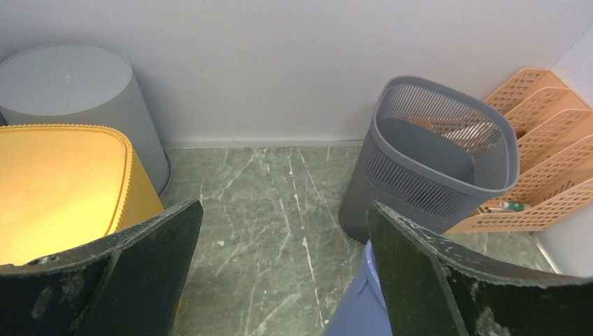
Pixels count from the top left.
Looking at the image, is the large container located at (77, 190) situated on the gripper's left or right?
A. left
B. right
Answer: A
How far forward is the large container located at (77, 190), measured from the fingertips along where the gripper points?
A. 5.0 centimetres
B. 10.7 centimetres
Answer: B
